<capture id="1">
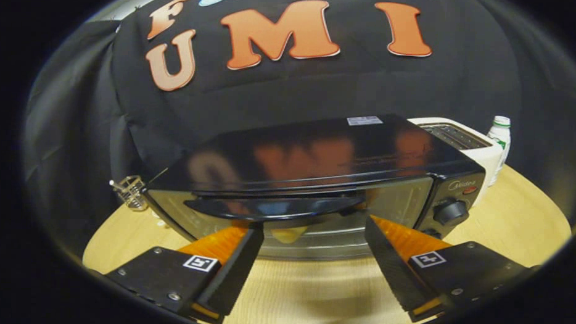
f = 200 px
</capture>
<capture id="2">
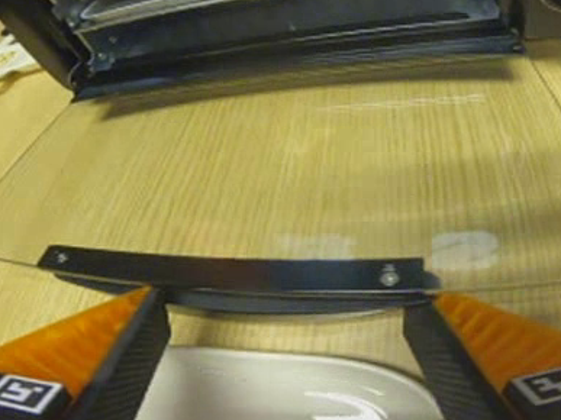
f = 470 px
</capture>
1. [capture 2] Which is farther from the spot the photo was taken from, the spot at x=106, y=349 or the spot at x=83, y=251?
spot at x=83, y=251
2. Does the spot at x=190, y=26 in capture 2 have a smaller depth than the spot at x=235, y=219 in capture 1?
No
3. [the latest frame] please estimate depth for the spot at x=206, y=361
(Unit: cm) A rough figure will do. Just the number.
17
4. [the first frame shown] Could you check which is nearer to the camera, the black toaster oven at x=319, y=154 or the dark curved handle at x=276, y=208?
dark curved handle
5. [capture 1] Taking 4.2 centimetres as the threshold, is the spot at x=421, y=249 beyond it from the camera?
Yes
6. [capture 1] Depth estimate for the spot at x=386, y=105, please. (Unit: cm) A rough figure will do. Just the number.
63
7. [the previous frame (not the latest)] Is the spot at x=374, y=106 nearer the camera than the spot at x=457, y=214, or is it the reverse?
spot at x=457, y=214
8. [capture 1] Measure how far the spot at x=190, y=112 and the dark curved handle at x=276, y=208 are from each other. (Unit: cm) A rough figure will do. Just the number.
82
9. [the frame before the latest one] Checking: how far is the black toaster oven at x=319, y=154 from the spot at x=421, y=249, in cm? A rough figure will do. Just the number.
14
